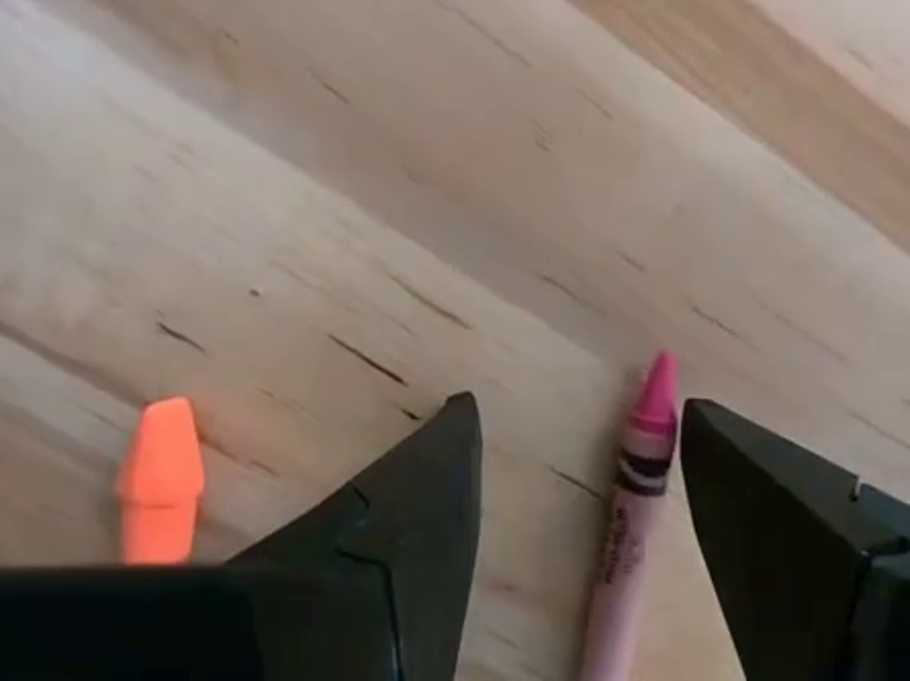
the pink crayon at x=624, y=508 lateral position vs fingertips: 0.006 meters right
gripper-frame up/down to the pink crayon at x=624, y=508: 0.016 meters down
